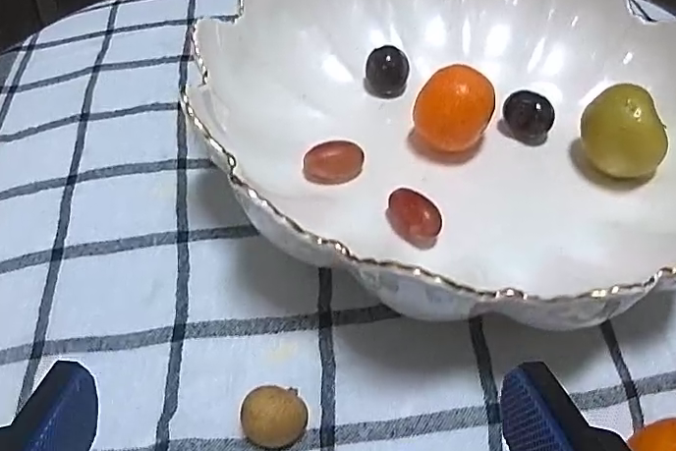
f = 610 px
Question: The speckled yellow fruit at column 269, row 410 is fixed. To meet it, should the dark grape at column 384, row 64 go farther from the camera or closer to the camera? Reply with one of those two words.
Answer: Closer

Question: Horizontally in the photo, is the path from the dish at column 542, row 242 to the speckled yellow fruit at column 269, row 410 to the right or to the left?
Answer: Left

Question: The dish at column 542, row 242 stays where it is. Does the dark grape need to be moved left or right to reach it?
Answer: Right

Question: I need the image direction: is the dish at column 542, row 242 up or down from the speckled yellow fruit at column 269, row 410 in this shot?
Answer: Up

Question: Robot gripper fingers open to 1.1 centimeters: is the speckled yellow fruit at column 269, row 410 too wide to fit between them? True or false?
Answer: True

